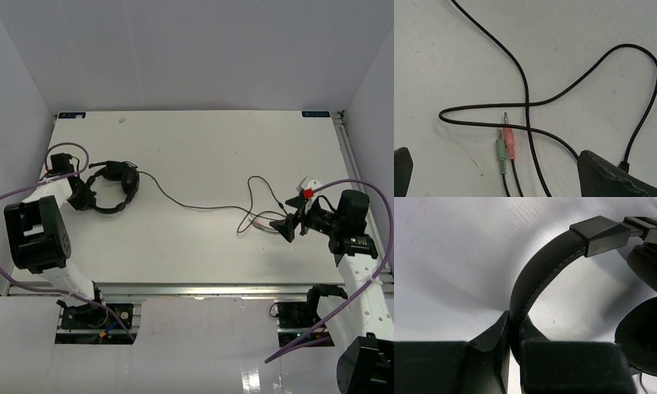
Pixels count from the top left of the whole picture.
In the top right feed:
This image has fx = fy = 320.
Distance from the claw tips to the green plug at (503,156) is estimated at 145 millimeters.
